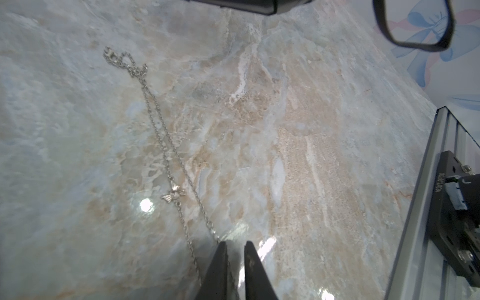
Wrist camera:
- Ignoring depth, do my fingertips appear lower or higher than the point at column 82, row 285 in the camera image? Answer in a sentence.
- In the camera image, the fingertips appear higher than the point at column 82, row 285.
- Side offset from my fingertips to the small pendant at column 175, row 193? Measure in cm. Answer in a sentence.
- The TCP must translate sideways to align with the small pendant at column 175, row 193, by 3.6 cm to the left.
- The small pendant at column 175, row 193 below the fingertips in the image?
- No.
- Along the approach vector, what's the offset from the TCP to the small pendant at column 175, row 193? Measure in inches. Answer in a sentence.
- The along-axis distance from the fingertips to the small pendant at column 175, row 193 works out to 0.7 in.
